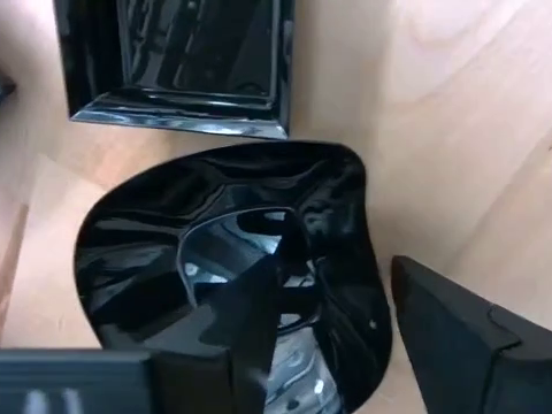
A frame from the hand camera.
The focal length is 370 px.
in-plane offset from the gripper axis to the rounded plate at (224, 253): Left: 3.2 cm, up: 1.0 cm.
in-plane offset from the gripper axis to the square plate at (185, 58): Left: 4.4 cm, up: 6.0 cm.
